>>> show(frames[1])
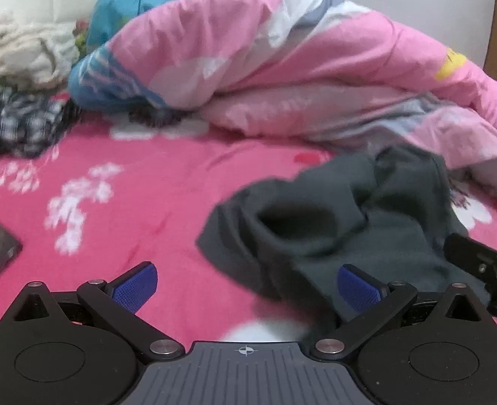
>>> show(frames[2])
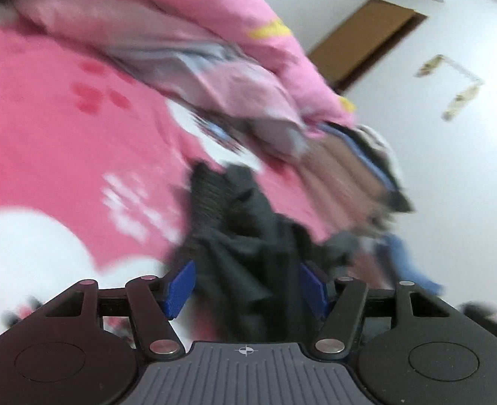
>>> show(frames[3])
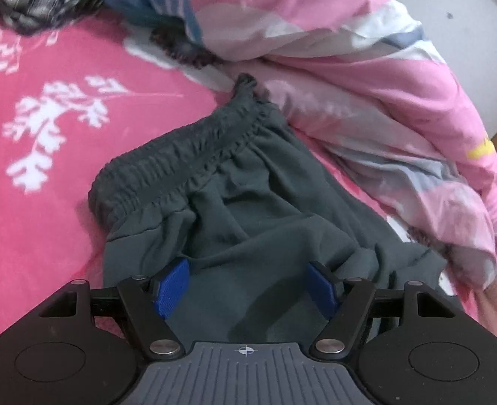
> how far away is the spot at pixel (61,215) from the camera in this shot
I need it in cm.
13 centimetres
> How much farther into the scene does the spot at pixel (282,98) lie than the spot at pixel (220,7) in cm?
7 centimetres
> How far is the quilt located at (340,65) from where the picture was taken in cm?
33 centimetres
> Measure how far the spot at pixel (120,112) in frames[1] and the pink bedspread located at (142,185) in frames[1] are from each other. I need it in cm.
27 centimetres
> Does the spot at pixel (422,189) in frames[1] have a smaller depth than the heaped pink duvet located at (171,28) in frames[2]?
yes
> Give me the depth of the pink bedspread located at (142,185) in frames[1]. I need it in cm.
33 centimetres
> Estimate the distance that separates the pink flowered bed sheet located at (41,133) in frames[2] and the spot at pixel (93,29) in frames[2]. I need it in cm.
25 centimetres
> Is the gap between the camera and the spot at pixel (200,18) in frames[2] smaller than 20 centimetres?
no
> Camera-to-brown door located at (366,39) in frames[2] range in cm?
201 centimetres
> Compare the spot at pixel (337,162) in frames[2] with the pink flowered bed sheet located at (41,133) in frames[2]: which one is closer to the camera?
the pink flowered bed sheet located at (41,133) in frames[2]
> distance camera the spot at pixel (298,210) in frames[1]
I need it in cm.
22 centimetres
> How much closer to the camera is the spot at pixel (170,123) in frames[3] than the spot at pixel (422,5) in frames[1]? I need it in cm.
138 centimetres
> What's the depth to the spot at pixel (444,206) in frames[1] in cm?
22 centimetres
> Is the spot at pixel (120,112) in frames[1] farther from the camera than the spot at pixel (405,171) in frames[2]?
no
